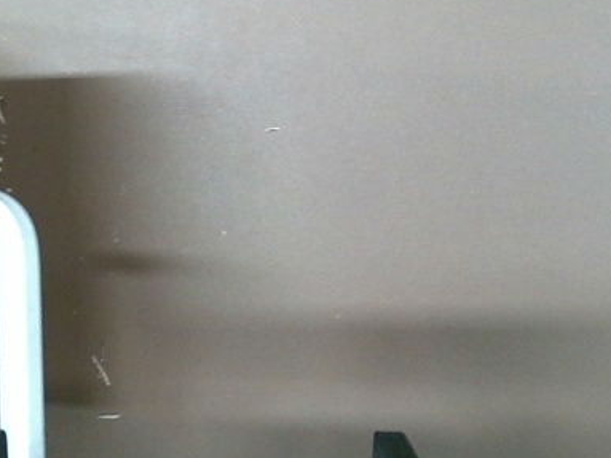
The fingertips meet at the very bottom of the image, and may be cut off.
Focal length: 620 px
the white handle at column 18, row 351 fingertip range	5.2 centimeters.
